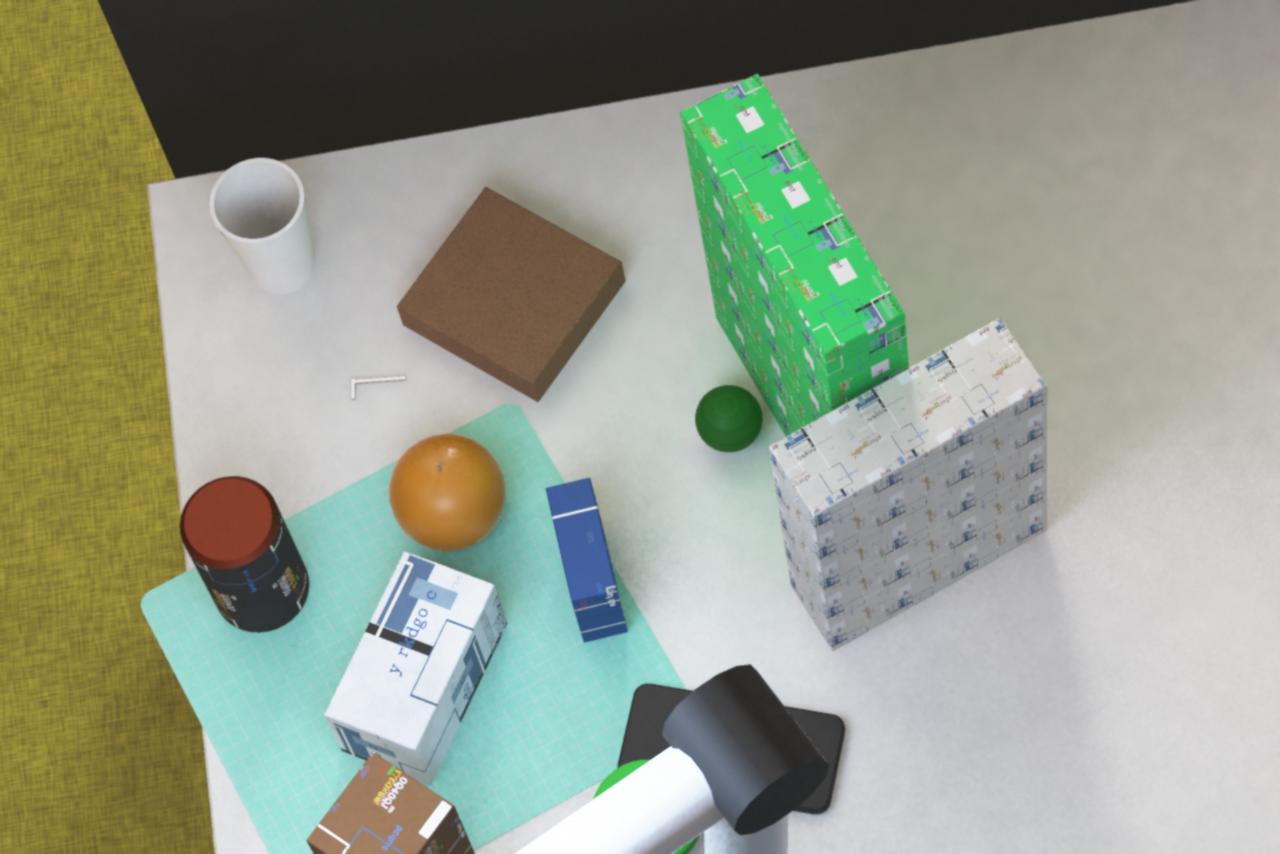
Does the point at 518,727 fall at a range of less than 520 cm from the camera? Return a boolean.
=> True
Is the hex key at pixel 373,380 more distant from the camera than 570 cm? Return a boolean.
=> False
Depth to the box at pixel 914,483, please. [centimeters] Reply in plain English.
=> The box at pixel 914,483 appears at a camera distance of 236 cm.
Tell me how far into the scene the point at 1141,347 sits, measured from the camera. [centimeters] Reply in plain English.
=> Looking through the camera, the point at 1141,347 is about 260 cm away.
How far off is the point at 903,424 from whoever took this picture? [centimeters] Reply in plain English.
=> The camera sees the point at 903,424 at a depth of 234 cm.
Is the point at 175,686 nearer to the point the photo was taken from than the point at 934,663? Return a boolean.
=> False
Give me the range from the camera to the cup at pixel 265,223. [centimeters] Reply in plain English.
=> The z-distance from the camera to the cup at pixel 265,223 is 268 cm.
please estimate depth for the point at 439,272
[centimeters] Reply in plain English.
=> From the look of it, the point at 439,272 is 264 cm from the camera.
